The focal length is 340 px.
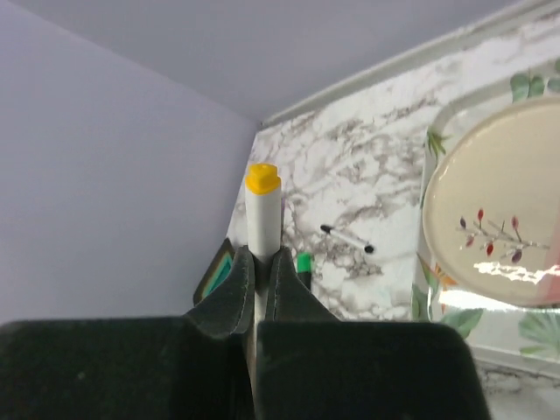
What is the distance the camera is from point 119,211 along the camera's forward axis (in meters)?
0.82

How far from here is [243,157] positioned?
1000 mm

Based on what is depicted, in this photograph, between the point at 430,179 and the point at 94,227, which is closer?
the point at 430,179

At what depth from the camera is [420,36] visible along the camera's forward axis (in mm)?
529

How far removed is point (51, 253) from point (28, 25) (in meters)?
0.49

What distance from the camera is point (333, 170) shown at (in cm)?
62.7

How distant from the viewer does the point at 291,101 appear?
0.84m

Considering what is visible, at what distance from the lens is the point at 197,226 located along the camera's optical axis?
3.036 feet

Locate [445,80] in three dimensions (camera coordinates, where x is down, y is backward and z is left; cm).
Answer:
(-18.5, -48.0, -23.1)

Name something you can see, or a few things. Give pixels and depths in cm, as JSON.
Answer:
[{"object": "cream plate", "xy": [490, 220], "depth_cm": 35.4}]

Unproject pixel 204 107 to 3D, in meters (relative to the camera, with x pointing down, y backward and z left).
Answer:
(-0.286, -0.937, 0.213)

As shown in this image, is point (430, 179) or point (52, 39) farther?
point (52, 39)

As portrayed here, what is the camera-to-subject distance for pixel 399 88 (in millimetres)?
553

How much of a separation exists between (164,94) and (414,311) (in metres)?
0.79

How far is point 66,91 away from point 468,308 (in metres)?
0.88

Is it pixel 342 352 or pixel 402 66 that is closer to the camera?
pixel 342 352

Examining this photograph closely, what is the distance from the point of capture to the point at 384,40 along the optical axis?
0.56m

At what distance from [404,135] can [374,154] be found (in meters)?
0.06
